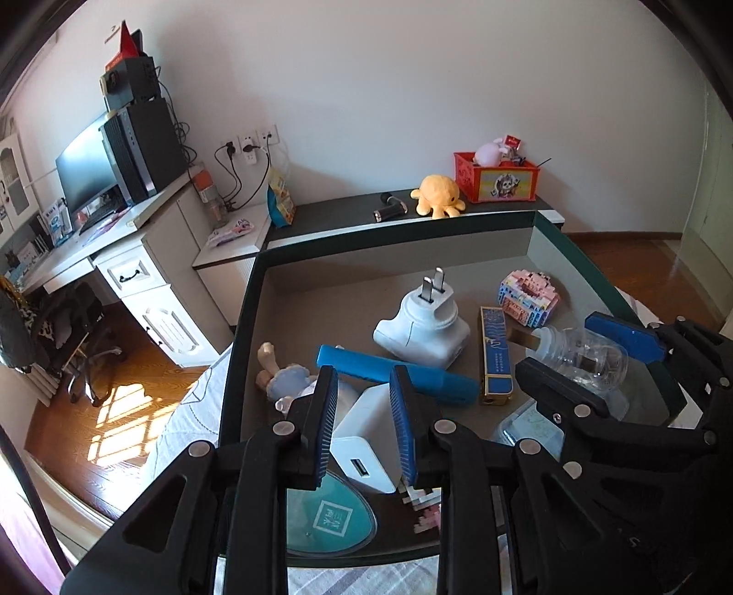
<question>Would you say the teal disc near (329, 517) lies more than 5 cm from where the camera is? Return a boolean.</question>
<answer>true</answer>
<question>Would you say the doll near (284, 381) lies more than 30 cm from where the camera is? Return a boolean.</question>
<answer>false</answer>
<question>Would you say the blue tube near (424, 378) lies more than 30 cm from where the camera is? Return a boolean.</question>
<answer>false</answer>
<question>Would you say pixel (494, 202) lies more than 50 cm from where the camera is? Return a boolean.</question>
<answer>true</answer>
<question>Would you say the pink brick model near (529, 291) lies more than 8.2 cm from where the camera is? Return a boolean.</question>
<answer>true</answer>
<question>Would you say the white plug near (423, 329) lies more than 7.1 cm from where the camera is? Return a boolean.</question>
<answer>true</answer>
